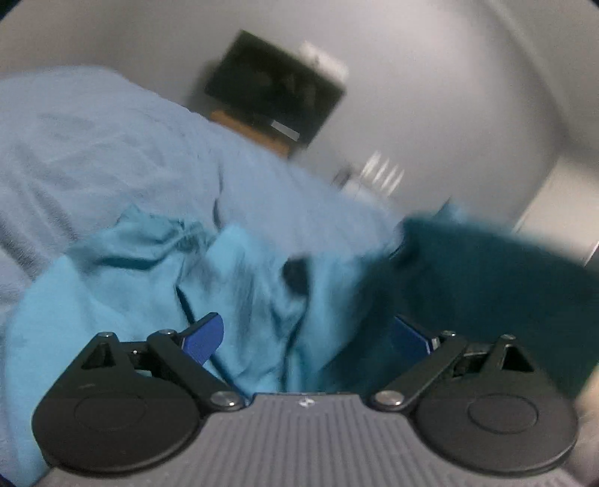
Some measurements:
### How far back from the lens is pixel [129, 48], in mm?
1381 mm.

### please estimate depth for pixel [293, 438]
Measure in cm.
5.1 cm.

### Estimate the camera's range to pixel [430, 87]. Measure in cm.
180.7 cm.

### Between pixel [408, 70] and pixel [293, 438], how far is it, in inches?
92.7 in.

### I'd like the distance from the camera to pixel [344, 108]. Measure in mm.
1870 mm.

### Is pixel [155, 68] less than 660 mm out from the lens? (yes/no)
No.

